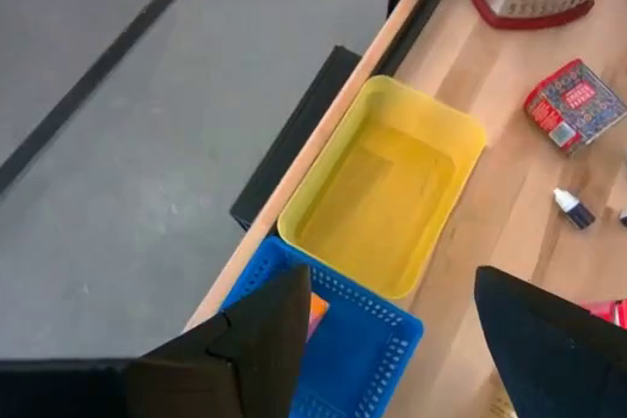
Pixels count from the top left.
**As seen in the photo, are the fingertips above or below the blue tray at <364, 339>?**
above

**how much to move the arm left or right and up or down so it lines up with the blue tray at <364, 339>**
5 millimeters left; 180 millimeters down

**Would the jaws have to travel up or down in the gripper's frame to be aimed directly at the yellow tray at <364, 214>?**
down

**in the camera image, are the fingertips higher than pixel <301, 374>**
yes

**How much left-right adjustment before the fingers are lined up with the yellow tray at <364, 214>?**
5 millimeters left

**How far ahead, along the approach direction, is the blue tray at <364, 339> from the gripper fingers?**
205 millimeters

